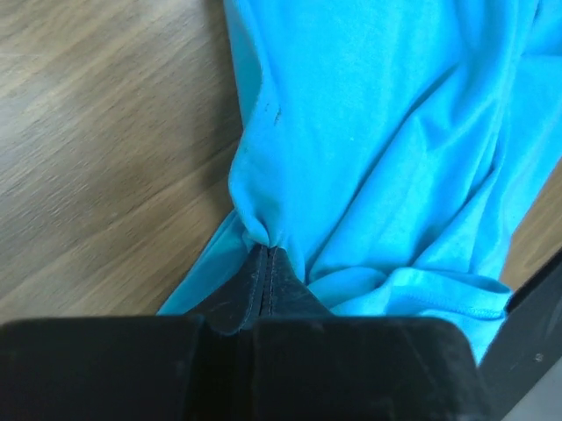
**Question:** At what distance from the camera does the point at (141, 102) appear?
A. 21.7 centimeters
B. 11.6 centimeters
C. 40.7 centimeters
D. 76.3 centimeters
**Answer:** B

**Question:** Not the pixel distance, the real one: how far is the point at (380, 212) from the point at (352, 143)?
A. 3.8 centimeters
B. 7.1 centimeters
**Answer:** A

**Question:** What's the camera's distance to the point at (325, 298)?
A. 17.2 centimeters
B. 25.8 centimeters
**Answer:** A

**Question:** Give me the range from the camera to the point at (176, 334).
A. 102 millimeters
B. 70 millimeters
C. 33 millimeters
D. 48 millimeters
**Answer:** C

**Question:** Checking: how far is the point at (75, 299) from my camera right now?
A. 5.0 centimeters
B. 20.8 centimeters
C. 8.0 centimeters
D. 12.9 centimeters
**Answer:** D

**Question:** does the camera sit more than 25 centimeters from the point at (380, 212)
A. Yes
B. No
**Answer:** B

